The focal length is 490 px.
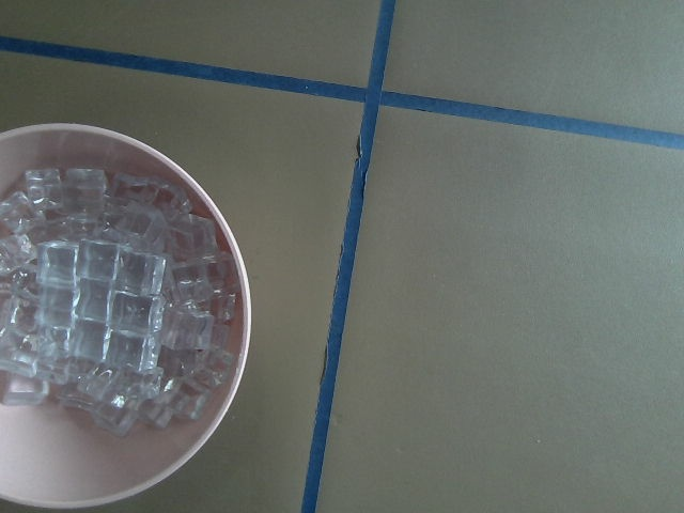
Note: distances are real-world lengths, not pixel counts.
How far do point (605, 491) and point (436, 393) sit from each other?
0.139 m

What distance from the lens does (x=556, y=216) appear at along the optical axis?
34.8cm

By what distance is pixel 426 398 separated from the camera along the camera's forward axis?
0.352 meters

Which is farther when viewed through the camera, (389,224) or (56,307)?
(389,224)

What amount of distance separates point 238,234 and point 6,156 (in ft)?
0.471

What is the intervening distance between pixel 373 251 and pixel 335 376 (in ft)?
0.307

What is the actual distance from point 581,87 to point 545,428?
24.2 cm

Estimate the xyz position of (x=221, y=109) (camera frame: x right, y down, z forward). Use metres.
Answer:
(-0.087, -0.104, 0.352)

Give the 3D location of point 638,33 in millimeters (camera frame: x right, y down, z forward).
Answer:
(207, -155, 345)

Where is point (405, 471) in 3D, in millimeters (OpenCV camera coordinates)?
(45, 155, 353)

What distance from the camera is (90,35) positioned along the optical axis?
13.92 inches

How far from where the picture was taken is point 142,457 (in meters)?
0.295

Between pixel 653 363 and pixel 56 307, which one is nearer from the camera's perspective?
pixel 56 307

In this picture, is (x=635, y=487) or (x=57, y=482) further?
(x=635, y=487)

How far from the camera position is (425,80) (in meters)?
0.348

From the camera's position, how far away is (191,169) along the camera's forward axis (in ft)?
1.157

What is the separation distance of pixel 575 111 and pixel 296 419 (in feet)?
0.964

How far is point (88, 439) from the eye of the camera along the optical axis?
0.310 metres

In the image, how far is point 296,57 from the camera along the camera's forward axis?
0.350m

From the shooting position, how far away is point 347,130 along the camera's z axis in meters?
0.350

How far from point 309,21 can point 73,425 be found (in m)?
0.314
